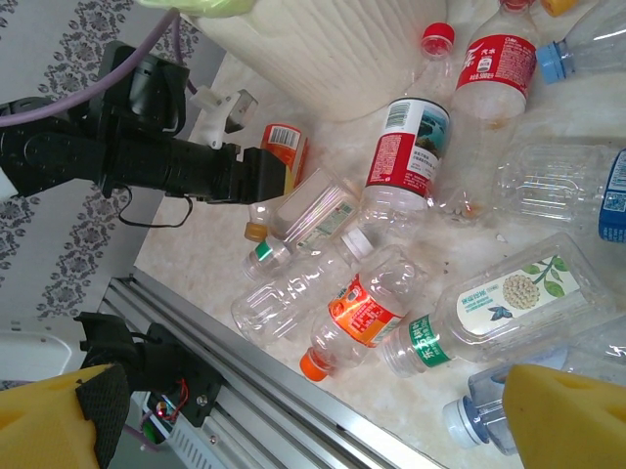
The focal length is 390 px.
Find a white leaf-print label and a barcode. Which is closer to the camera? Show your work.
White leaf-print label: at (487, 307), depth ≈ 26.8 cm
Barcode: at (398, 111), depth ≈ 36.6 cm
Depths: 26.8 < 36.6
Closer: white leaf-print label
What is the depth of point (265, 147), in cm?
49.0
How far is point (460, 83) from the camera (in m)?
0.344
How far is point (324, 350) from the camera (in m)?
0.359
